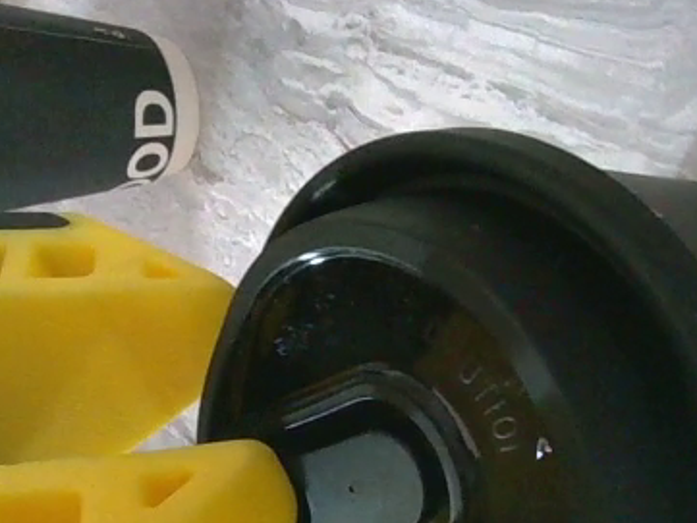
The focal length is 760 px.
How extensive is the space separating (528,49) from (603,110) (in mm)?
29

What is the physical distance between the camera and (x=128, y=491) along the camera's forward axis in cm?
8.5

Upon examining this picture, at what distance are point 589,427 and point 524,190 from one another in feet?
0.109

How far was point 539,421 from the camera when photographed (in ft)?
0.271

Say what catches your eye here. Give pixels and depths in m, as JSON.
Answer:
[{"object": "coffee cup", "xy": [688, 334], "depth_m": 0.083}, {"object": "takeout coffee", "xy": [611, 354], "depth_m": 0.084}]

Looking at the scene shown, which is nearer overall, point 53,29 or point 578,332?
point 578,332

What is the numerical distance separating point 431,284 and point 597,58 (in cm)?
13.1

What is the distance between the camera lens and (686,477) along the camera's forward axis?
0.279 ft

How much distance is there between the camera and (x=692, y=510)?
85 millimetres

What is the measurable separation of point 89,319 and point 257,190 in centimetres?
19.4

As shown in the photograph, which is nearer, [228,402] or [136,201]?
[228,402]

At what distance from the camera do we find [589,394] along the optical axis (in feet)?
0.264

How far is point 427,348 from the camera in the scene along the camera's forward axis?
9.4 cm

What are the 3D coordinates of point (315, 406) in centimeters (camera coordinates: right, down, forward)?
(-0.4, 2.0, 10.2)

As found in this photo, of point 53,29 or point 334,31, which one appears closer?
point 334,31

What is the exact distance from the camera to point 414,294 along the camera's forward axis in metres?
0.094

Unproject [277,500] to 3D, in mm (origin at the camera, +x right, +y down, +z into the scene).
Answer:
(-9, 31, 96)

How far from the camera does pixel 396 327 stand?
97 mm
